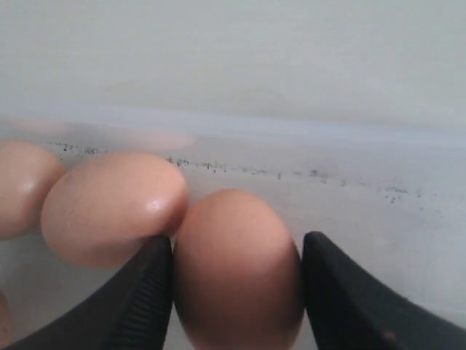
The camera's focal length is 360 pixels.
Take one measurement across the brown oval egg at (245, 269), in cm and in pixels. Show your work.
True size ≈ 3.8 cm
Edges: (175, 269), (299, 269)
Size in the image = 299 - 175 = 124 px
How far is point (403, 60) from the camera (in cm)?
15.0
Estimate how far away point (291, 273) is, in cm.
10.6
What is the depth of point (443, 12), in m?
0.149
